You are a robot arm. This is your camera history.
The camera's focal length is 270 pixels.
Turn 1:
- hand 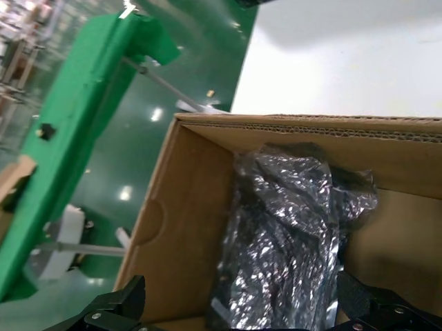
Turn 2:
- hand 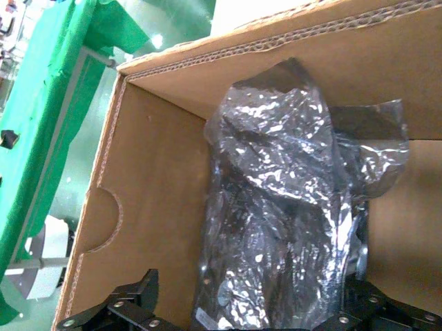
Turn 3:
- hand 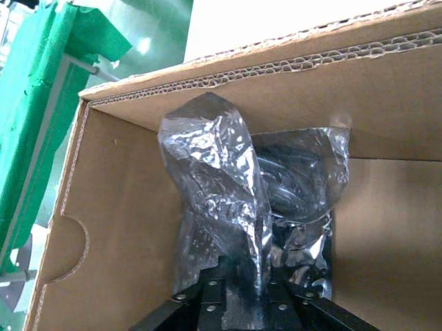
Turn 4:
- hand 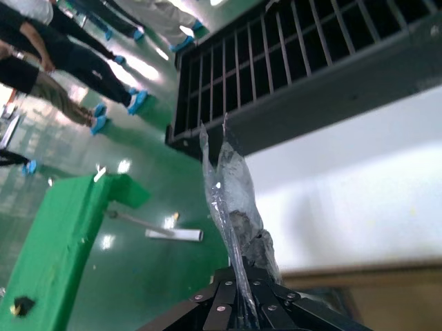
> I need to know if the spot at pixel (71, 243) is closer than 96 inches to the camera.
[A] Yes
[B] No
A
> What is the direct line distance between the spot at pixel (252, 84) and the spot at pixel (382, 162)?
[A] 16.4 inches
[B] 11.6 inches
B
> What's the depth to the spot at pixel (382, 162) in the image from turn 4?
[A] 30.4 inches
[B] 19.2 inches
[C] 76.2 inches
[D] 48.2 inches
B
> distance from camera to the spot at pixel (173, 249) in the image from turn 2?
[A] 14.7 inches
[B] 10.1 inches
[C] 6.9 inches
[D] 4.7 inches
B
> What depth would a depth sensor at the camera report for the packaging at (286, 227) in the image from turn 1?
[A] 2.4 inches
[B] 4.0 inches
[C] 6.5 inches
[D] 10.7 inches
D
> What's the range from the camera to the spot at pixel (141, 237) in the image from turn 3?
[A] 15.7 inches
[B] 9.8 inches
B
